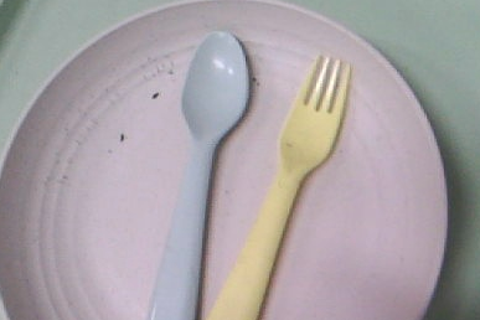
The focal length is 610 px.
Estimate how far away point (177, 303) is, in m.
0.26
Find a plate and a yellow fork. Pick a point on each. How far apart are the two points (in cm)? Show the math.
Plate: at (93, 163), depth ≈ 29.2 cm
Yellow fork: at (311, 129), depth ≈ 28.1 cm
Gap across the image ≈ 10.5 cm
Depth gap = 29.2 - 28.1 = 1.1 cm
Total distance = √(gap across the image² + depth gap²) = √(10.5² + 1.1²) = 10.6 cm
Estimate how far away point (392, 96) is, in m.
0.27
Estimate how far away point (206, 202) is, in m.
0.28
